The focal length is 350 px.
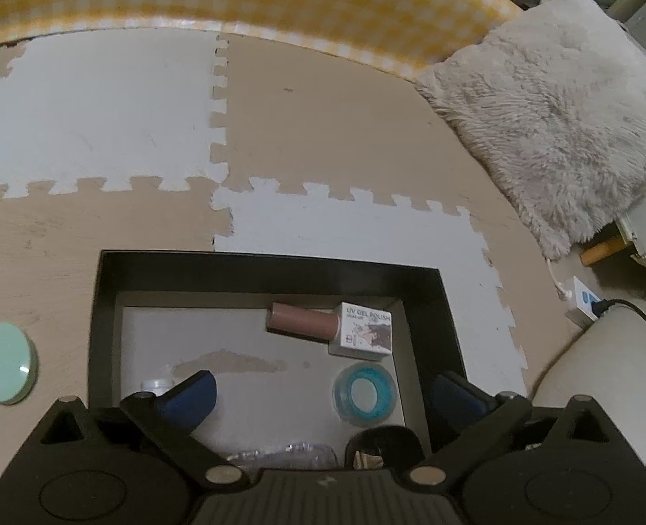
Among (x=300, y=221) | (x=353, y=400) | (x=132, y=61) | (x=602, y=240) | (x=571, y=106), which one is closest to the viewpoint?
(x=353, y=400)

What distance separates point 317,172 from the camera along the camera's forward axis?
12.29 inches

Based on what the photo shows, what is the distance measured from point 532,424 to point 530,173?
1.414 feet

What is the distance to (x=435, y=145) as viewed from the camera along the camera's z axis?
17.01 inches

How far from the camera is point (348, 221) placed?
0.298 m

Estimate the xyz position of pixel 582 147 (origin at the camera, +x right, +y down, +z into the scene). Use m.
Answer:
(0.343, -0.163, 0.344)

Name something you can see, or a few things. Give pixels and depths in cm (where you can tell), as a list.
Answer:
- green round lid (2, 362)
- black box (261, 263): 17.6 cm
- gel polish bottle (332, 330): 21.8 cm

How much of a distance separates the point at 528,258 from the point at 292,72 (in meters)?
0.388

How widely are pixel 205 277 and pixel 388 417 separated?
152 millimetres

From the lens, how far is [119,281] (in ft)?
0.528

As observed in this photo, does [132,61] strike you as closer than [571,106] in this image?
Yes

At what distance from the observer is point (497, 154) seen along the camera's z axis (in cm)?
42.8

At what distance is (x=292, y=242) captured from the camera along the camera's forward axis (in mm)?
264

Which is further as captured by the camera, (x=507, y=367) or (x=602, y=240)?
(x=602, y=240)

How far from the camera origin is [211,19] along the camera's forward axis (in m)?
0.369

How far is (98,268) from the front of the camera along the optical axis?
0.132m

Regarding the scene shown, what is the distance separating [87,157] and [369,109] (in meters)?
0.326

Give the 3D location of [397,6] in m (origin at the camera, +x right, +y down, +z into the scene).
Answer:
(0.101, -0.359, 0.374)
